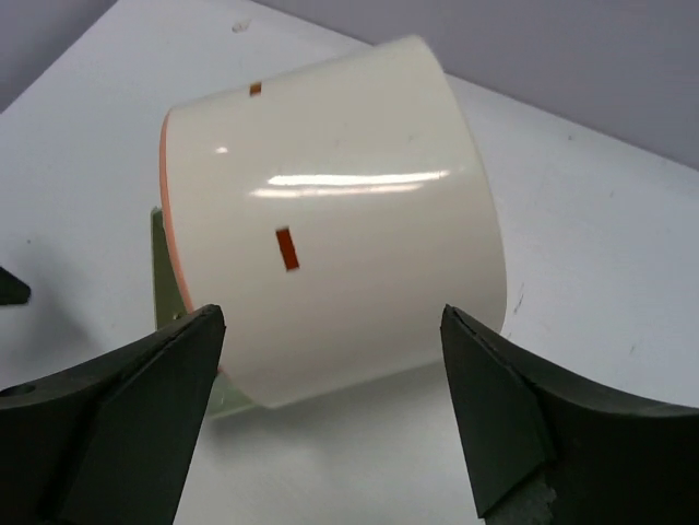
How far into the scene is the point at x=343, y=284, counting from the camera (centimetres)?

22.3 cm

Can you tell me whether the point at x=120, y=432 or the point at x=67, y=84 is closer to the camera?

the point at x=120, y=432

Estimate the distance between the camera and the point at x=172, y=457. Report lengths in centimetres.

10.9 cm

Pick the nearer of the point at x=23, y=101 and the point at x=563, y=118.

the point at x=563, y=118

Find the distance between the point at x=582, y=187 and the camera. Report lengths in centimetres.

45.5 cm

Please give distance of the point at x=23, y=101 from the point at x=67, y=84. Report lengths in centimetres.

7.9 cm

